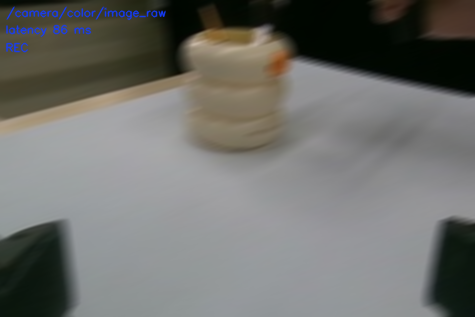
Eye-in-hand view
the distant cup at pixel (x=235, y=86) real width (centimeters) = 9.6
